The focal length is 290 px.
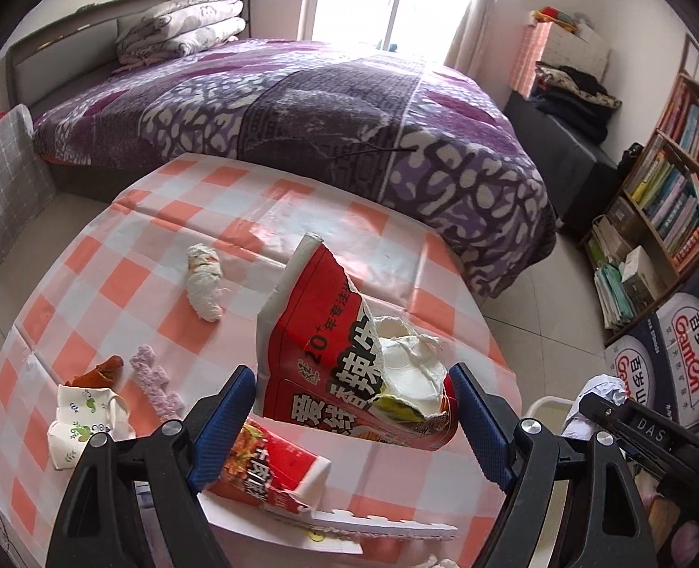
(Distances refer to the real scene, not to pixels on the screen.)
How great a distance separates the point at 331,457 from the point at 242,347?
123 millimetres

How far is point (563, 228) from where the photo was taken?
967mm

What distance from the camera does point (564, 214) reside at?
887 millimetres

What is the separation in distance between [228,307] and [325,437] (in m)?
0.152

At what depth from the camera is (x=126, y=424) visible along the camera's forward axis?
161mm

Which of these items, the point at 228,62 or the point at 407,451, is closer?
the point at 407,451

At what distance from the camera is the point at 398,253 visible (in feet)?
1.123

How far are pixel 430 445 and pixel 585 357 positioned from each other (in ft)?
2.796

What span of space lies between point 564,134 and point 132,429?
5.197 ft

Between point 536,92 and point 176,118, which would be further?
point 536,92

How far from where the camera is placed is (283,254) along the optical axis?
0.301 metres

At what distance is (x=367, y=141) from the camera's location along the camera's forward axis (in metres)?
0.395

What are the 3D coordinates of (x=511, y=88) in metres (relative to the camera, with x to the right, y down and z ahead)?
(1.255, -1.548, 1.583)

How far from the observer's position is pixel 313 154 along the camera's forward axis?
41.4 cm

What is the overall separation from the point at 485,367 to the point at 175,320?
0.320 m

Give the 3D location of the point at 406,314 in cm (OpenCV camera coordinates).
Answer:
(5.7, 3.0, 27.8)

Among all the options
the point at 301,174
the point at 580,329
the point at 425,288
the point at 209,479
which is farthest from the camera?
the point at 580,329

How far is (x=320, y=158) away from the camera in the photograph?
415mm

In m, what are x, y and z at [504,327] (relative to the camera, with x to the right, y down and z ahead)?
(0.384, 0.106, 0.630)

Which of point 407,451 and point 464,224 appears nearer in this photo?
point 407,451

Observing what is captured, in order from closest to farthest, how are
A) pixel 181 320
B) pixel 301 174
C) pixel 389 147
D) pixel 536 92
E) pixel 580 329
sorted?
pixel 181 320 → pixel 389 147 → pixel 301 174 → pixel 580 329 → pixel 536 92

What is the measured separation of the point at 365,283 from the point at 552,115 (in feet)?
5.221

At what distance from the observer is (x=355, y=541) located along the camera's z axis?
0.140m
